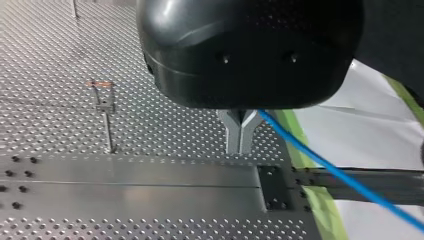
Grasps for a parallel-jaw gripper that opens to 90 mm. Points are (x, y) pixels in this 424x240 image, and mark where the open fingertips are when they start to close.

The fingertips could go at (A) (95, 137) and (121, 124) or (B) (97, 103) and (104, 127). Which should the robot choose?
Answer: A

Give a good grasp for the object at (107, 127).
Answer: [[98, 129], [115, 126]]

